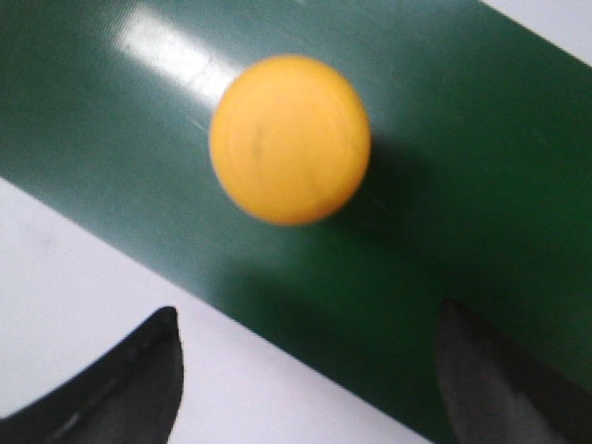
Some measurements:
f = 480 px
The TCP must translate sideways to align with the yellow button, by 7mm to the left.
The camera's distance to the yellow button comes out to 111mm.
